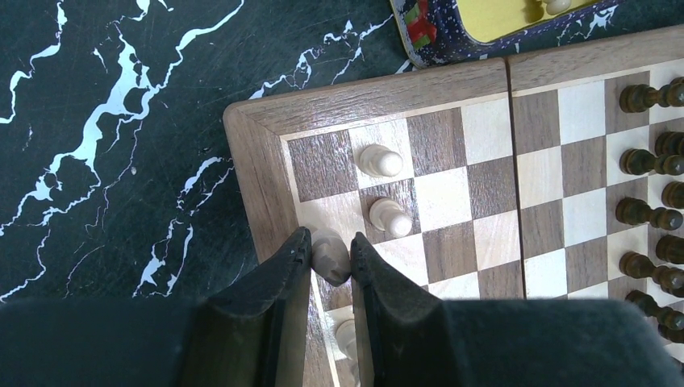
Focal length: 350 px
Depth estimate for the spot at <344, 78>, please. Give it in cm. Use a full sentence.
The distance from the camera to the spot at <344, 78> is 18.9cm.
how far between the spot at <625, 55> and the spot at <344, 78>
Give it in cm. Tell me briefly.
The spot at <625, 55> and the spot at <344, 78> are 15.5cm apart.
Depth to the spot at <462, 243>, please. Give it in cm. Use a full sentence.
From the look of it, the spot at <462, 243> is 19.2cm from the camera.
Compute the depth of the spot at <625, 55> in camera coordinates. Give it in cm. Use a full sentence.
The range from the camera to the spot at <625, 55> is 18.9cm.
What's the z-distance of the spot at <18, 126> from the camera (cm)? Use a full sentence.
The distance from the camera to the spot at <18, 126> is 16.6cm.
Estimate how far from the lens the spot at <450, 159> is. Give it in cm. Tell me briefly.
The spot at <450, 159> appears at a camera distance of 18.1cm.
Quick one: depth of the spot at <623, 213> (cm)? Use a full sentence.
From where the picture was taken, the spot at <623, 213> is about 20.4cm away.
